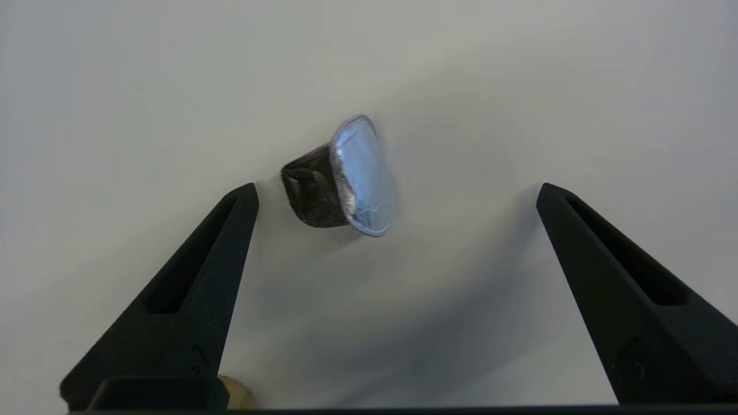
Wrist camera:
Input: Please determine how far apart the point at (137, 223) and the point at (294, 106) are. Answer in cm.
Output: 6.9 cm or so.
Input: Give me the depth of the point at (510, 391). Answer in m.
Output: The camera is 0.141 m from the point at (510, 391).
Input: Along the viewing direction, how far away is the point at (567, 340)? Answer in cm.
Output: It's 13.8 cm away.
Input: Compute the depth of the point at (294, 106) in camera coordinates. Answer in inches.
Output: Estimated at 4.9 in.
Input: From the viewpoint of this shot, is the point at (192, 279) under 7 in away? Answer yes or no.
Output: Yes.
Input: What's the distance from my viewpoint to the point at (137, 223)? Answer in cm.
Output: 13.0 cm.
